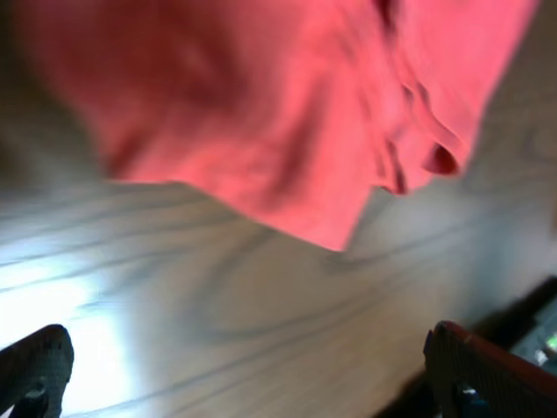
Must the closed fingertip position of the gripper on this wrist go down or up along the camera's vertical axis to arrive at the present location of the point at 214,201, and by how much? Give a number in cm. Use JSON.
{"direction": "up", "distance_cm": 3.7}

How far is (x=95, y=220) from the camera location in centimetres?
14.4

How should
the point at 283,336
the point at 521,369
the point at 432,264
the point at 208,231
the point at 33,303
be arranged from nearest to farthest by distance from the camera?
the point at 521,369, the point at 33,303, the point at 208,231, the point at 283,336, the point at 432,264

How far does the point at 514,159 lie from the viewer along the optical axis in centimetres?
34.5

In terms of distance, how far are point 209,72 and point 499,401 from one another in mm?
145

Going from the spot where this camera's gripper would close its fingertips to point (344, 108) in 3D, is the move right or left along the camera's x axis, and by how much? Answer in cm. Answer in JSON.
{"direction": "right", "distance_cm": 4.3}

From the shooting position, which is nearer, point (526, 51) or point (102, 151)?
point (102, 151)

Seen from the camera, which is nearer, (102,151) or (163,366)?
(102,151)

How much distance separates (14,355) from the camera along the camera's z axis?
70 mm

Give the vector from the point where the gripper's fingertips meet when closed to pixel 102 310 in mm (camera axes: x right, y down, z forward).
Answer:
(-66, 9, 59)

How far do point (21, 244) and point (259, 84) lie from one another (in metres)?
0.118

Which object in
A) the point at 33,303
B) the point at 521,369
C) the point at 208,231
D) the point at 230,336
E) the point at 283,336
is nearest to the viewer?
the point at 521,369

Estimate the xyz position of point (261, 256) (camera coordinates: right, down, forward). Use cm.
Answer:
(-0.9, 2.5, 19.9)

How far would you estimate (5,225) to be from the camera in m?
0.125

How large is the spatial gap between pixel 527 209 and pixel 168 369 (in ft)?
1.215

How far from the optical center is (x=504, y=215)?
35.9cm

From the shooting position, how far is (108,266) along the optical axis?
0.151m

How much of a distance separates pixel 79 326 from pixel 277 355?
11.8 centimetres

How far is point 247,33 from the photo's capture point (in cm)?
16.3

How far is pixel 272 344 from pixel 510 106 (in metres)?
0.269

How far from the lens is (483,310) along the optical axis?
0.385m

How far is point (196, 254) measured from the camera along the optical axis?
0.175 meters

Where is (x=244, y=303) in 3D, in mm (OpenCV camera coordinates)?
(-19, 50, 199)

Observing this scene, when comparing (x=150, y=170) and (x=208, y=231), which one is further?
(x=208, y=231)

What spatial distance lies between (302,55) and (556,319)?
0.446 m

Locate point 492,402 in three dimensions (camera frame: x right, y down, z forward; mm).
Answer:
(41, 37, 75)

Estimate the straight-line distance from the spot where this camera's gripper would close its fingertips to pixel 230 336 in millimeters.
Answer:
111
